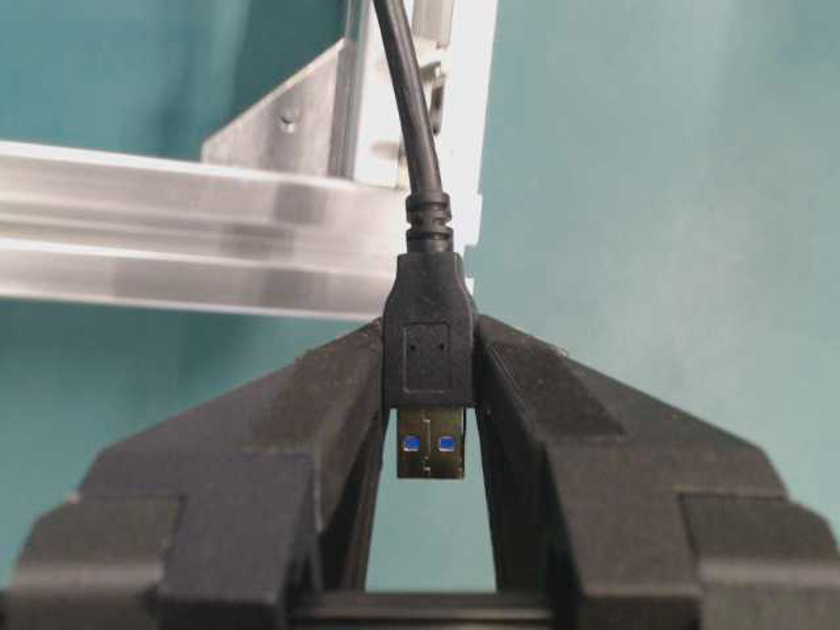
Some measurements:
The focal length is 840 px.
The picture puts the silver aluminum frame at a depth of 7 inches.
